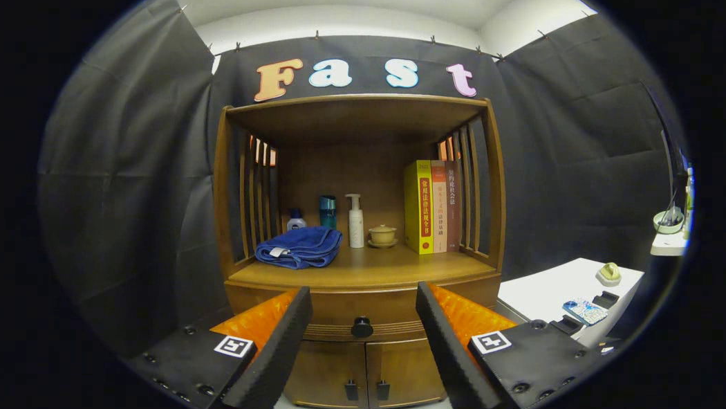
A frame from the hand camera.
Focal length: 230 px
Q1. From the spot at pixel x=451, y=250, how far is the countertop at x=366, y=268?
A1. About 25.9 cm, straight-line.

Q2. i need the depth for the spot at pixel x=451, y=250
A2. The camera is 59.3 cm from the spot at pixel x=451, y=250.

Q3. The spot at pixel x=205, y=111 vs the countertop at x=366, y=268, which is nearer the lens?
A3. The countertop at x=366, y=268 is closest.

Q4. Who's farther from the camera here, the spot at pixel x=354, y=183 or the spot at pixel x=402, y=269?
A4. The more distant is the spot at pixel x=354, y=183.

